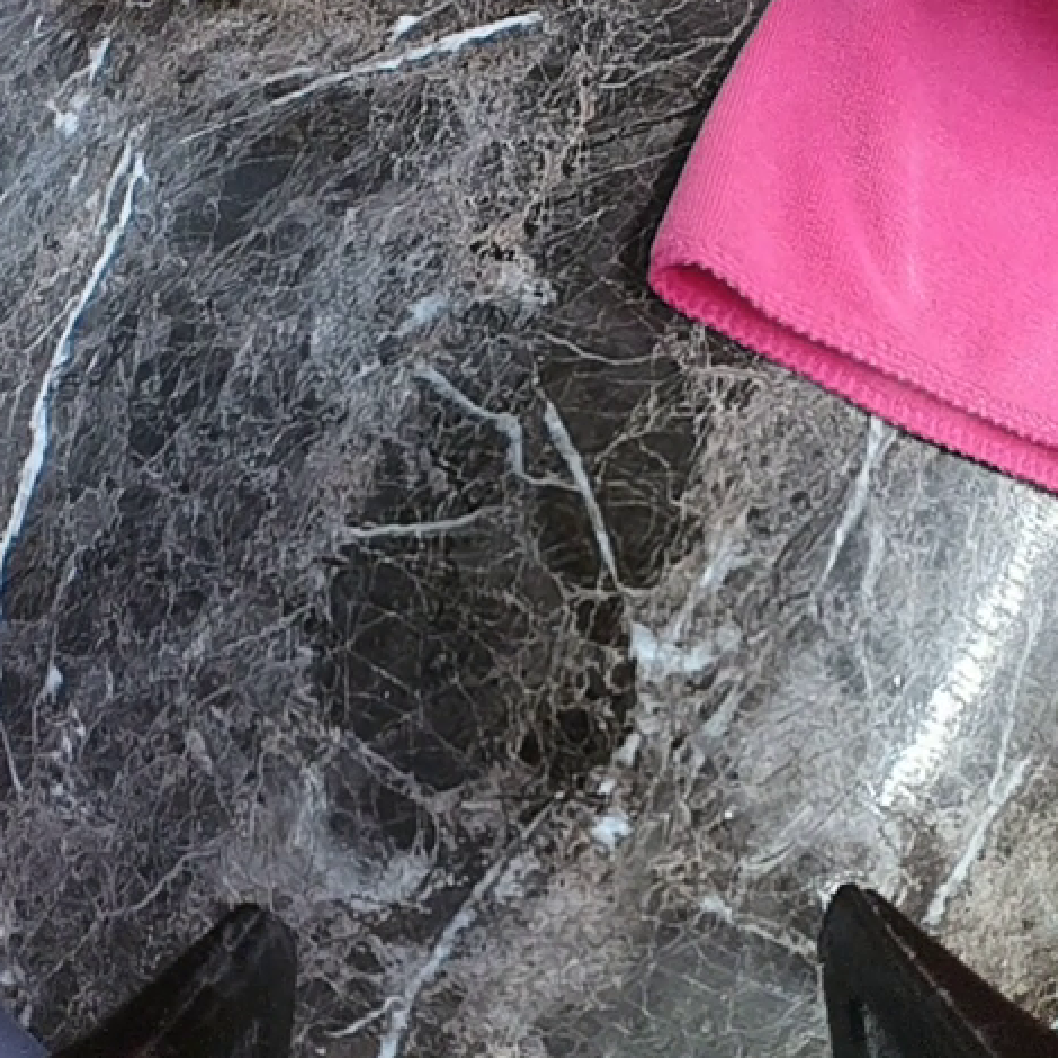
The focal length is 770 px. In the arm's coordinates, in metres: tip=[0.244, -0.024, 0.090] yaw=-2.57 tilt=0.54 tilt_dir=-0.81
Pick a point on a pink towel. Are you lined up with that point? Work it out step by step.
Pink towel: at (933, 201)
Going straight down, the gripper lands at: (595, 806)
Offset right in the image ≈ 0.090 m
Offset up in the image ≈ 0.144 m
Image right, in the arm's axes = (cos(yaw), sin(yaw)) = (cos(-2.57), sin(-2.57)) = (-0.841, -0.541)
Image up, in the arm's axes = (-sin(yaw), cos(yaw)) = (0.541, -0.841)
Move = offset right × image right + offset up × image up = 0.090 × (-0.841, -0.541) + 0.144 × (0.541, -0.841) = (0.002, -0.170) m
Goal = tip + move = (0.244, -0.024) + (0.002, -0.170) = (0.246, -0.194) m
Length of the move = √(0.002² + (-0.170)²) = 0.170 m
Lined up (within 0.02 m)? 0.170 ≥ 0.02, so no
